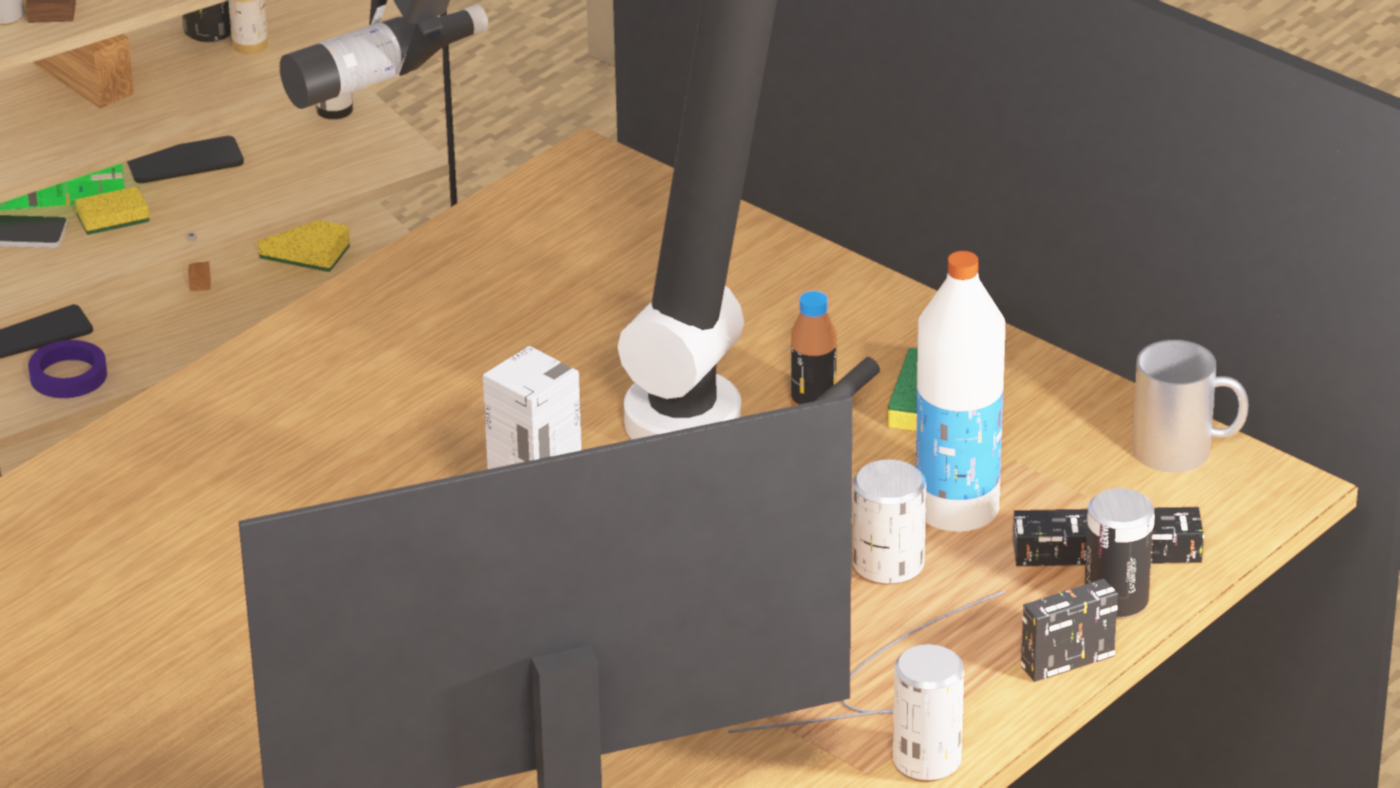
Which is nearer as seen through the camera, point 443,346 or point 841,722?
point 841,722

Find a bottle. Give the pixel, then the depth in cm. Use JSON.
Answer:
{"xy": [364, 57], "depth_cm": 459.0}

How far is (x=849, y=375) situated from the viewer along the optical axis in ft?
14.90

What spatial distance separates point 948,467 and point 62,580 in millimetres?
921

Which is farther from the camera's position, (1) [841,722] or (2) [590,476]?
(1) [841,722]

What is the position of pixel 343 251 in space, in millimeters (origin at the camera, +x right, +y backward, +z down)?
(-510, -6246, -204)

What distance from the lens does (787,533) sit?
13.003 feet

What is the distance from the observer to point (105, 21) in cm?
566.5

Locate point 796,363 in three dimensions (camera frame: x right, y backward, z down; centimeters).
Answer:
(10.3, -468.5, -3.3)

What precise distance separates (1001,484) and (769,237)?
1.756 feet

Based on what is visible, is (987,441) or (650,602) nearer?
(650,602)

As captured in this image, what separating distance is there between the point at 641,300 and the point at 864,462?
39.3 centimetres

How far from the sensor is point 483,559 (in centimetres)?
386.7

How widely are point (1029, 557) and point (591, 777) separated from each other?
67.3 cm

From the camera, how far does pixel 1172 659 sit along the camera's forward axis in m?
5.03

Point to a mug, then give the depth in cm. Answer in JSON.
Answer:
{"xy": [1178, 406], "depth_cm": 457.9}

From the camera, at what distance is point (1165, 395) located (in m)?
4.57

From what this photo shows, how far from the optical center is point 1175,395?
4.57 m

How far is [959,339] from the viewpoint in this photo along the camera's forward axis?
4.41 metres
